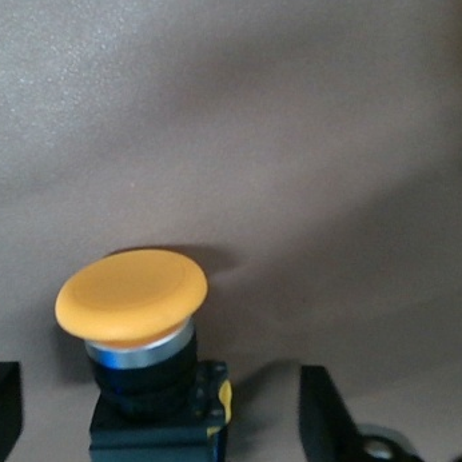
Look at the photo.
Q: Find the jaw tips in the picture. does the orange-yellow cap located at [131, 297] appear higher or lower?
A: higher
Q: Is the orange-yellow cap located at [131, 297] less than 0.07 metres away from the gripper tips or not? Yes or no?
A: yes
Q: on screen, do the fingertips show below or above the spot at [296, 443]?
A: above
